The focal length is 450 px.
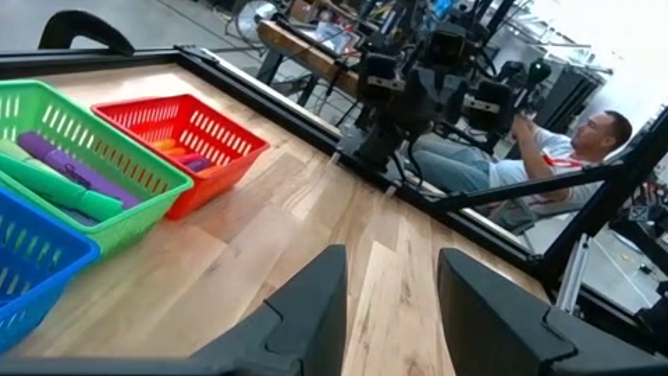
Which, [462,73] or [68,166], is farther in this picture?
[462,73]

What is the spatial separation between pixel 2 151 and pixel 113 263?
11.6cm

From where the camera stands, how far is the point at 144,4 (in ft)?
13.593

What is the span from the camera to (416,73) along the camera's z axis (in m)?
0.554

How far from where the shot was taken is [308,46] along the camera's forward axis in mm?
1732

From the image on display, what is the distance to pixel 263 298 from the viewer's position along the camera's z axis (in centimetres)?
37.2

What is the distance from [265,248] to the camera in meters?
0.435

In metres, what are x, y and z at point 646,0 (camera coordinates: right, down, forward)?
(2.795, -1.676, 3.858)

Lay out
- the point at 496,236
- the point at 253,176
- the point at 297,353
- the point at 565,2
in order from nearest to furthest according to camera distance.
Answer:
1. the point at 297,353
2. the point at 253,176
3. the point at 496,236
4. the point at 565,2

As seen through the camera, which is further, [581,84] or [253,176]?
[581,84]

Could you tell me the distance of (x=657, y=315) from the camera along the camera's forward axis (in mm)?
764

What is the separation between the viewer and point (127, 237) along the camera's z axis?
325 mm

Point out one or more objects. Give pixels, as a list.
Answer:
- seated person (565, 160)

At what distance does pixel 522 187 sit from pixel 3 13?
10.194 ft

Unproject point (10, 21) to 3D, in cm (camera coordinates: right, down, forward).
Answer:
(-182.4, -93.9, 263.7)

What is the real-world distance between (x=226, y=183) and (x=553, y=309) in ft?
1.333

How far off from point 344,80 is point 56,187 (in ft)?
4.894

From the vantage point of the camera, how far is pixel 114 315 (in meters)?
0.288
